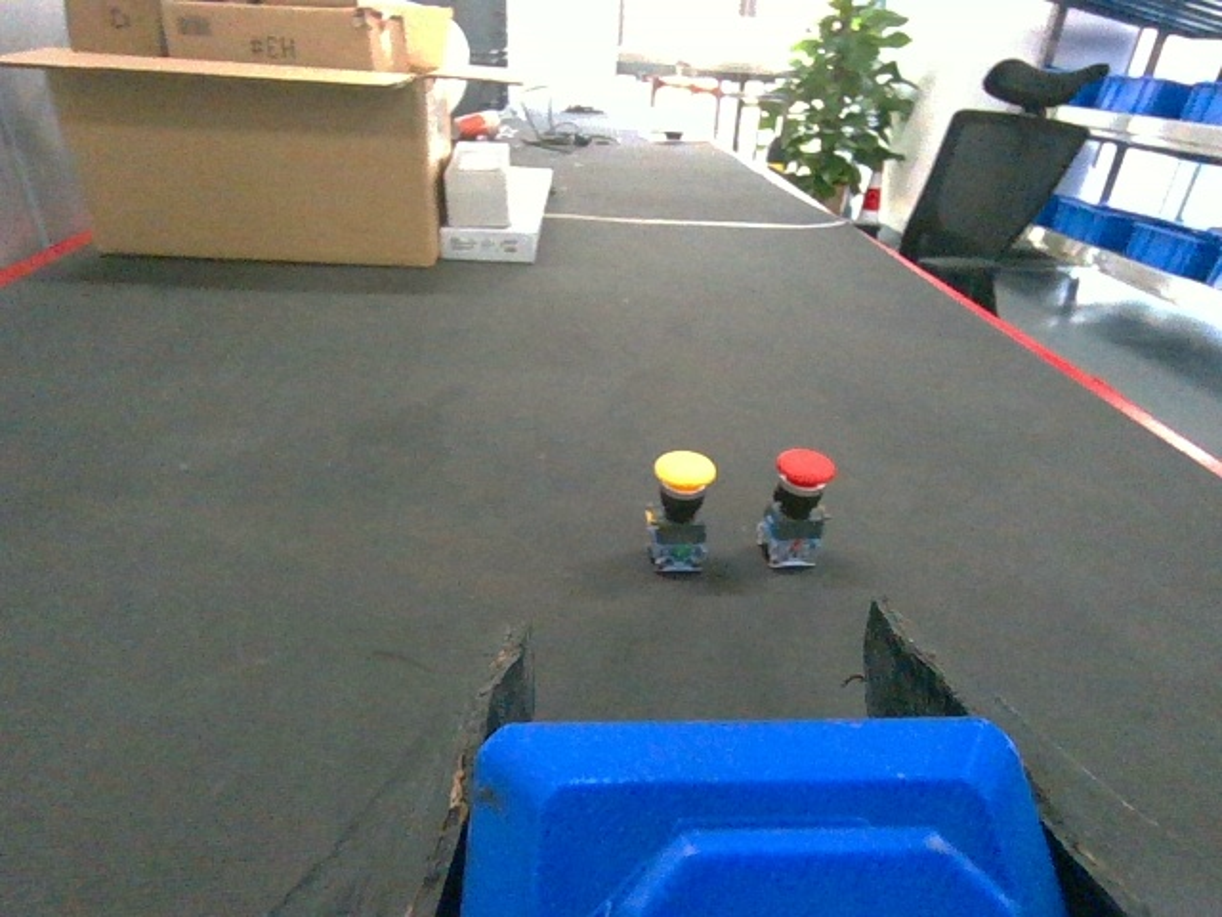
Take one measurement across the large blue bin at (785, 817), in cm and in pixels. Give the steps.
True size ~ 4.8 cm
Endpoints: (472, 817), (1037, 817)
Size in pixels = 1037 - 472 = 565 px
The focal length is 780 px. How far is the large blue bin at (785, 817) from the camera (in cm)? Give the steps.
Depth = focal length * true size / size in pixels = 780 * 4.8 / 565 = 6.6 cm
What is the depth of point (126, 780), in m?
0.367
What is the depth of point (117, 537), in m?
0.526
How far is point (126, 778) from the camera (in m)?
0.368
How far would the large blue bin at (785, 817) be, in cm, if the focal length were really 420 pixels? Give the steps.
Depth = focal length * true size / size in pixels = 420 * 4.8 / 565 = 3.6 cm
